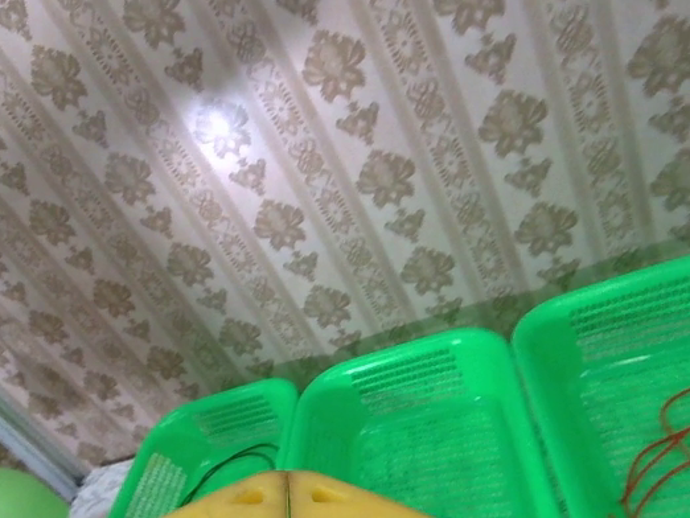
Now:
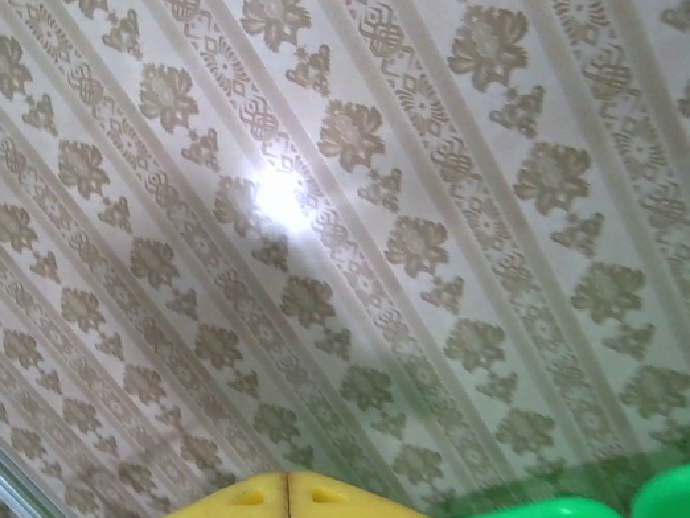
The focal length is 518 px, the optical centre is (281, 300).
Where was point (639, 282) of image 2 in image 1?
[542, 113]
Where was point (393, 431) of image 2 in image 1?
[304, 272]
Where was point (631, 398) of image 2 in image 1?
[524, 236]
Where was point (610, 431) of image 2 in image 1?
[503, 270]
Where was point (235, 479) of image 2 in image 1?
[150, 326]
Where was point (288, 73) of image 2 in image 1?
out of view
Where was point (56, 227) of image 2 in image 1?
out of view
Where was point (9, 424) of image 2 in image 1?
out of view
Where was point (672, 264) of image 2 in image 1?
[573, 95]
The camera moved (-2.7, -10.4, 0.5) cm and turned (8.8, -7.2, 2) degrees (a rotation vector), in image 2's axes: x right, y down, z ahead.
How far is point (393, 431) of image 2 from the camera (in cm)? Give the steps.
In image 1: (304, 272)
Lens distortion: small
Without the rotation = (304, 272) rotated by (-8.8, 7.2, -2) degrees = (371, 350)
Shift in y = 350 − 431 = -81 px
Pixels from centre = 350 − 300 = 50 px
Depth = (focal length × move down − pixels from centre × move ahead) / shift = (518 × (-10.4) − 50 × 0.5) / (-81) = (-5387.2 − 25) / (-81) = -5412.2 / (-81) = 66.8 cm
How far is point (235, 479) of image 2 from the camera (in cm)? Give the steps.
In image 1: (150, 326)
Lens distortion: small
Without the rotation = (150, 326) rotated by (-8.8, 7.2, -2) degrees = (218, 409)
Shift in y = 409 − 479 = -70 px
Pixels from centre = 409 − 300 = 109 px
Depth = (focal length × move down − pixels from centre × move ahead) / shift = (518 × (-10.4) − 109 × 0.5) / (-70) = (-5387.2 − 54.5) / (-70) = -5441.7 / (-70) = 77.7 cm
